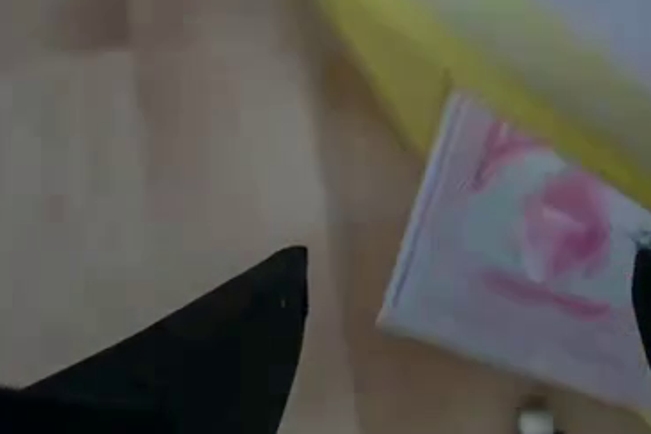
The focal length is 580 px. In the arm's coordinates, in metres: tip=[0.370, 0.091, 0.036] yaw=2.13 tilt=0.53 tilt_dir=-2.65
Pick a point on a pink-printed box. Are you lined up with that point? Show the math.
Pink-printed box: at (527, 235)
Where the gripper would land: (451, 273)
Error right in the image ≈ 0.017 m
Error up in the image ≈ 0.009 m
Image right, in the arm's axes = (cos(yaw), sin(yaw)) = (cos(2.13), sin(2.13)) = (-0.531, 0.848)
Image up, in the arm's axes = (-sin(yaw), cos(yaw)) = (-0.848, -0.531)
Move = error right × image right + error up × image up = 0.017 × (-0.531, 0.848) + 0.009 × (-0.848, -0.531) = (-0.017, 0.010) m
Target = tip + move = (0.370, 0.091) + (-0.017, 0.010) = (0.353, 0.101) m
Length of the move = √((-0.017)² + 0.010²) = 0.01972 m
Lined up (within 0.02 m)? 0.01972 < 0.02, so yes
